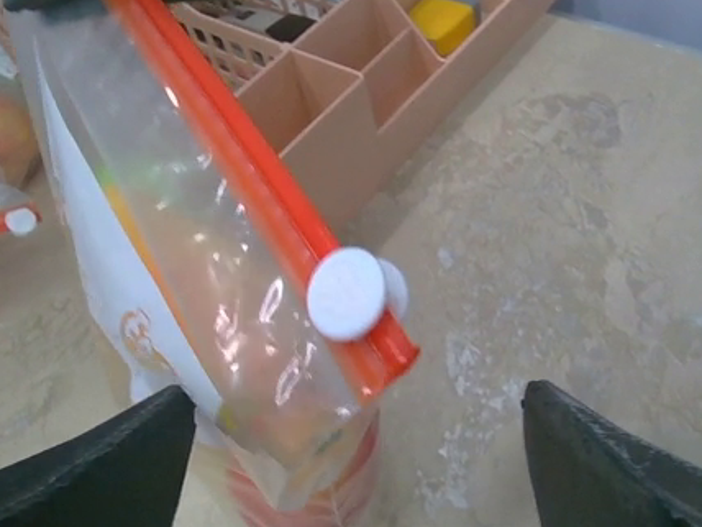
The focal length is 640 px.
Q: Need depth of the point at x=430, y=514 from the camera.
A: 31.1 cm
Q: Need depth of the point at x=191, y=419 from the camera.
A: 14.9 cm
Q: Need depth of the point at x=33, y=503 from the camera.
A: 8.3 cm
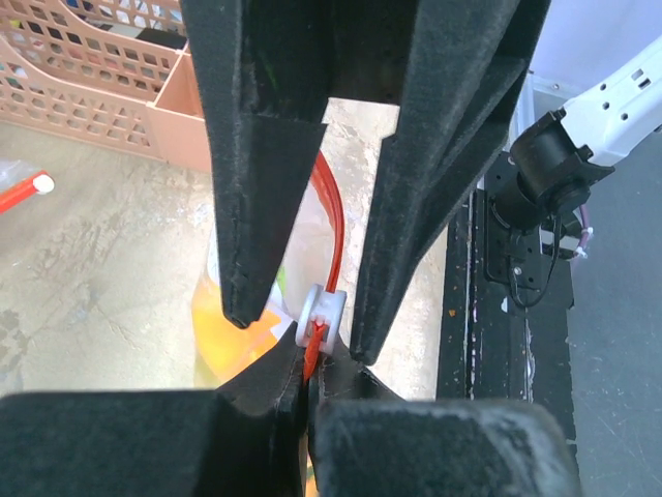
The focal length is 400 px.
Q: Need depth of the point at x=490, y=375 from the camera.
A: 41.9 cm
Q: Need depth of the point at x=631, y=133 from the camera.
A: 34.4 cm
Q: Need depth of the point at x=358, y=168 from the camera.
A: 51.3 cm
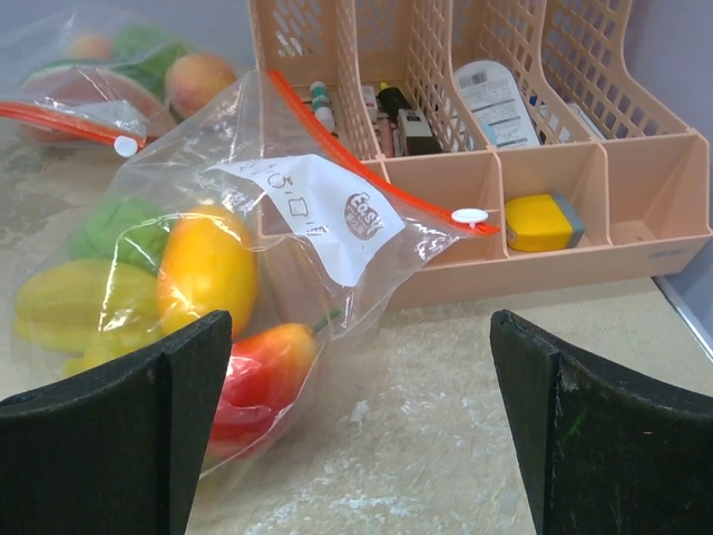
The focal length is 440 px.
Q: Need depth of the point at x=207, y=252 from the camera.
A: 25.6 cm
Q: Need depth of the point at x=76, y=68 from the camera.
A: 38.8 cm
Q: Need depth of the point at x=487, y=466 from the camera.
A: 25.5 cm
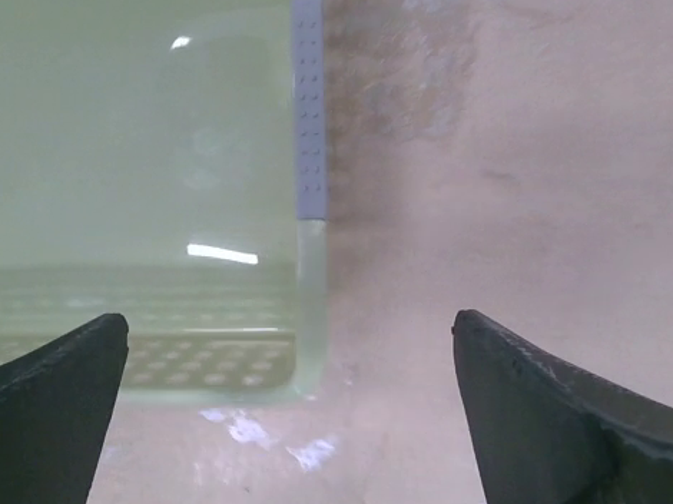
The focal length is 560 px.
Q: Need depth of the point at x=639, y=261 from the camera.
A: 26.6 cm
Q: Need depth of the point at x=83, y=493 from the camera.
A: 12.2 cm
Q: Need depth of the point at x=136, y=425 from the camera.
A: 29.1 cm
